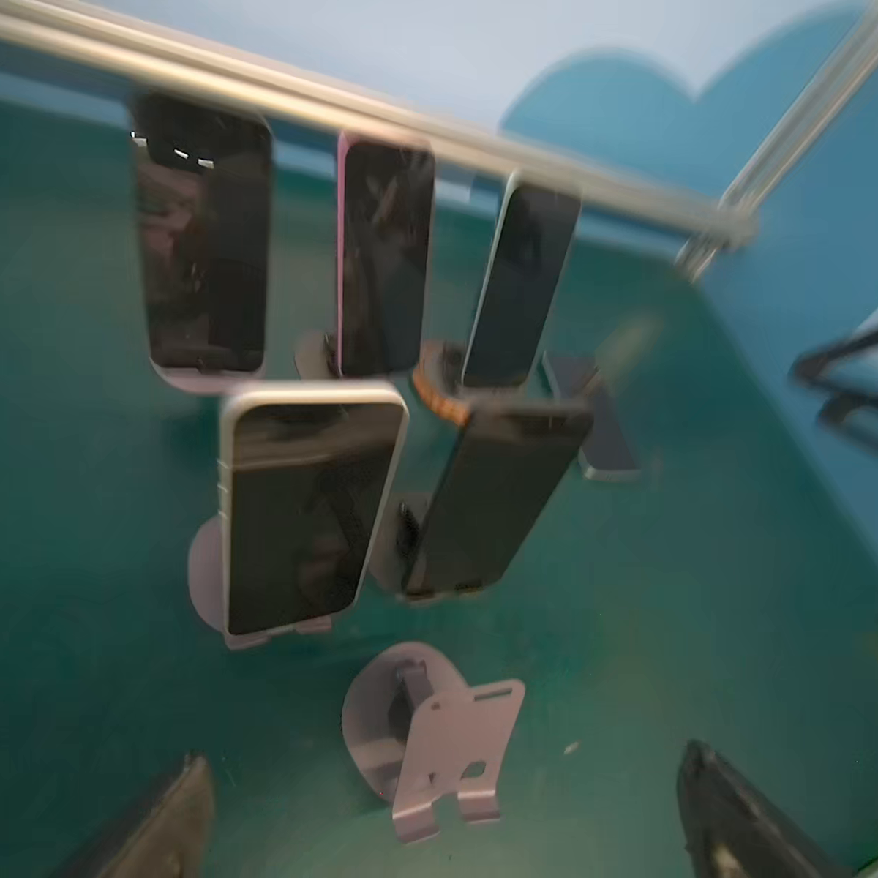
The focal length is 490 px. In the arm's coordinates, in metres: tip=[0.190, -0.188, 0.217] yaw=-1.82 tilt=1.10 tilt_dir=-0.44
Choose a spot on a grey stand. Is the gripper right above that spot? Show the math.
Grey stand: pixel (426, 729)
Spot straight below the gripper: (293, 819)
Gap right in the picture ≈ 0.044 m
Gap up in the picture ≈ 0.030 m
Picture right, in the arm's axes = (cos(yaw), sin(yaw)) = (cos(-1.82), sin(-1.82)) = (-0.247, -0.969)
Picture up, in the arm's axes = (-sin(yaw), cos(yaw)) = (0.969, -0.247)
Move = gap right × picture right + gap up × picture up = 0.044 × (-0.247, -0.969) + 0.030 × (0.969, -0.247) = (0.018, -0.050) m
Goal = tip + move = (0.190, -0.188) + (0.018, -0.050) = (0.208, -0.238) m
Distance to move = √(0.018² + (-0.050)²) = 0.053 m
Lined up (within 0.02 m)? 0.053 ≥ 0.02, so no
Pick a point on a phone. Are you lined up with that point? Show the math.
Phone: pixel (309, 437)
Spot straight below the gripper: (293, 819)
Gap right in the picture ≈ -0.032 m (as if seen from straight overhead; perspective puts the point's pixel right of the landing spot)
Gap up in the picture ≈ 0.101 m
Picture right, in the arm's axes = (cos(yaw), sin(yaw)) = (cos(-1.82), sin(-1.82)) = (-0.247, -0.969)
Picture up, in the arm's axes = (-sin(yaw), cos(yaw)) = (0.969, -0.247)
Move = gap right × picture right + gap up × picture up = -0.032 × (-0.247, -0.969) + 0.101 × (0.969, -0.247) = (0.106, 0.006) m
Goal = tip + move = (0.190, -0.188) + (0.106, 0.006) = (0.296, -0.182) m
Distance to move = √(0.106² + 0.006²) = 0.106 m
Lined up (within 0.02 m)? 0.106 ≥ 0.02, so no
